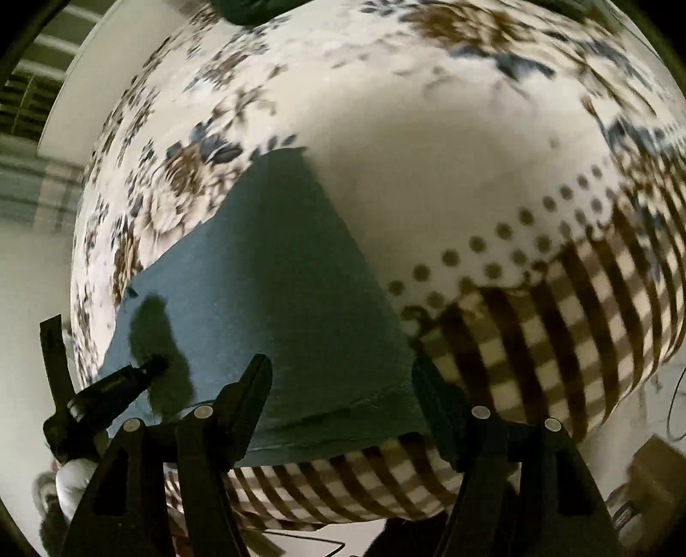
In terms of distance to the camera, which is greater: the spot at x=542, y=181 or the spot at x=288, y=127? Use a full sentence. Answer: Of the spot at x=542, y=181 and the spot at x=288, y=127, the one sitting further away is the spot at x=288, y=127.
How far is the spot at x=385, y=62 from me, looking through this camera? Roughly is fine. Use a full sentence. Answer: The estimated depth of the spot at x=385, y=62 from the camera is 182 millimeters.
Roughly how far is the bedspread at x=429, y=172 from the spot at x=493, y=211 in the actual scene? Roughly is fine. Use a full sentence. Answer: Taking depth into account, the bedspread at x=429, y=172 and the spot at x=493, y=211 are 52 millimeters apart.
